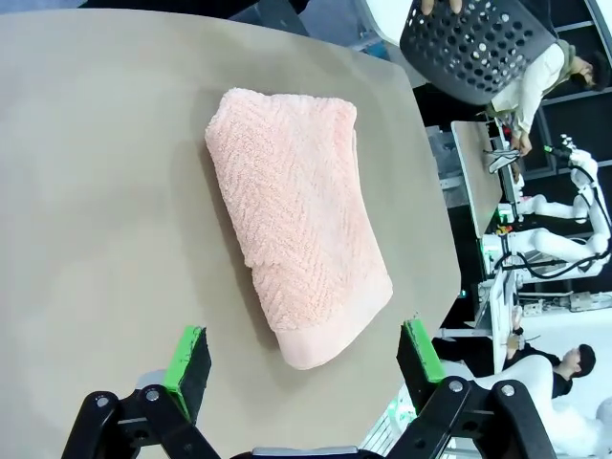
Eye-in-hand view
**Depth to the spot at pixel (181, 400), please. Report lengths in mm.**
roughly 97 millimetres

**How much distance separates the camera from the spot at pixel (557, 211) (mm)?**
roughly 2021 millimetres

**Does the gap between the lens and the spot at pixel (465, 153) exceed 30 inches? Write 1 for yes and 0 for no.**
1

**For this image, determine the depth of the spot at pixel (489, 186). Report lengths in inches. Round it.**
roughly 79 inches

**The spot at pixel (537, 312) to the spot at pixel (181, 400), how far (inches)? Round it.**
roughly 204 inches

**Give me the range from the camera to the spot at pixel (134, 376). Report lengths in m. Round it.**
roughly 0.23 metres

